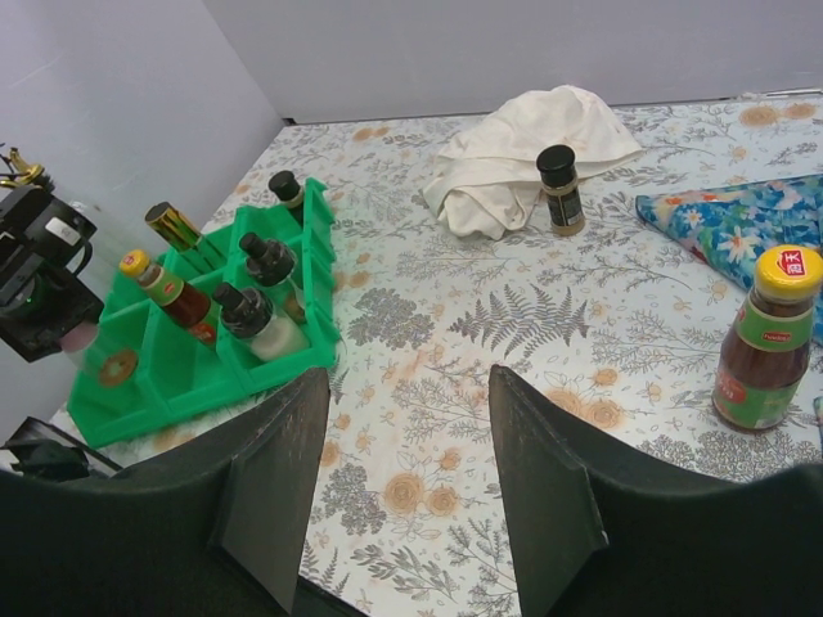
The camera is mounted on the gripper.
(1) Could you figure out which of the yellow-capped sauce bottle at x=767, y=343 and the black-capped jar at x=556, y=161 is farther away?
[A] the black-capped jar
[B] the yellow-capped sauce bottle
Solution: A
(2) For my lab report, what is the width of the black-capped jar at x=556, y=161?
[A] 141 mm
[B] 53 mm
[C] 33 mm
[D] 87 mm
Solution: C
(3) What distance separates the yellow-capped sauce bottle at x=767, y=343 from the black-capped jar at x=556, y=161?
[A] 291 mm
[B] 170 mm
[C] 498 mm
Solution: A
